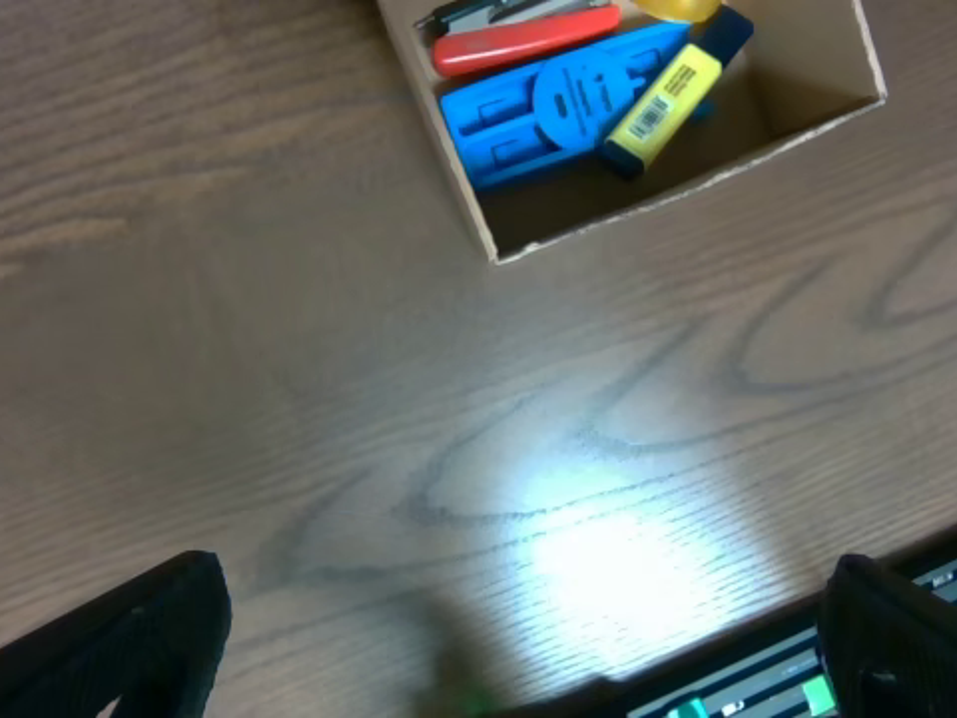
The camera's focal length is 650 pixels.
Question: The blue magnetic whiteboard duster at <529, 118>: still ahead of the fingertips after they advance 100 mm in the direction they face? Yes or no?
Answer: Yes.

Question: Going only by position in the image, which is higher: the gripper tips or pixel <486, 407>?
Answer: Pixel <486, 407>.

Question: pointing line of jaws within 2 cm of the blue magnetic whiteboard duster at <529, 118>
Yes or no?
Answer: No.

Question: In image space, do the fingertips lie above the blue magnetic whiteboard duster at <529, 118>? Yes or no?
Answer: No.

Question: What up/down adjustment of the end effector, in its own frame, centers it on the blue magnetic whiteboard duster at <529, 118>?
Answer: 36 mm up.

